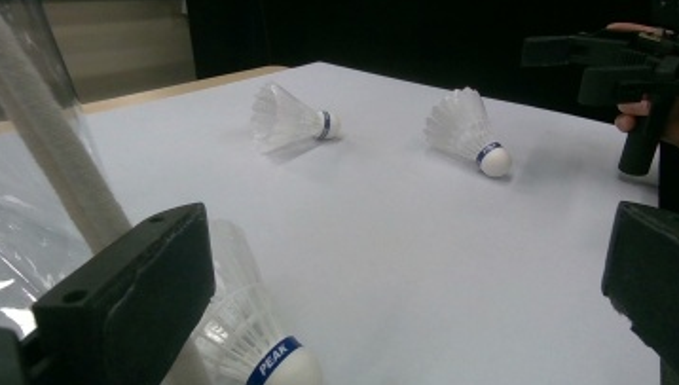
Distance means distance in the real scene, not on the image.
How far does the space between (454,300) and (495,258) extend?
5.1 centimetres

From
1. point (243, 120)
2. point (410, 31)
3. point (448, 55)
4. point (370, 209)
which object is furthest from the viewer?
point (410, 31)

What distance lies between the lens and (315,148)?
0.381 m

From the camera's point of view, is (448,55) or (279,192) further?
(448,55)

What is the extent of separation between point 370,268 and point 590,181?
237 millimetres

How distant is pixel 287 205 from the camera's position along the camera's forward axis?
11.60 inches

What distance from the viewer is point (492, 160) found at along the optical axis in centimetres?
33.2

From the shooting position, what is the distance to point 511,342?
0.633 feet

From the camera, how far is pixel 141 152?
1.178 ft

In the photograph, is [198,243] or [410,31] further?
[410,31]

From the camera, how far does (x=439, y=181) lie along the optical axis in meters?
0.337

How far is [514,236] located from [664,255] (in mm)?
211

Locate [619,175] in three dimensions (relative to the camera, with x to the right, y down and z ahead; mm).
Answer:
(257, -16, 360)

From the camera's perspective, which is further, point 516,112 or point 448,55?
point 448,55

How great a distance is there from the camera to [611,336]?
0.197 meters

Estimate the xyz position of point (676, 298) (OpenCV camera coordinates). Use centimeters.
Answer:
(6.0, 1.9, 6.9)

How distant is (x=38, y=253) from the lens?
24.0 centimetres

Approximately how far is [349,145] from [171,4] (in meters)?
1.191

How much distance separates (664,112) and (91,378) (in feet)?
1.280

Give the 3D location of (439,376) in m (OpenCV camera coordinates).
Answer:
(0.043, 0.080, 0.175)

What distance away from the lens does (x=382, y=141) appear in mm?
404

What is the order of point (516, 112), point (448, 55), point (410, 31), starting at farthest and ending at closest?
point (410, 31), point (448, 55), point (516, 112)

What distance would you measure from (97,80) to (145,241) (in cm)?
144.8
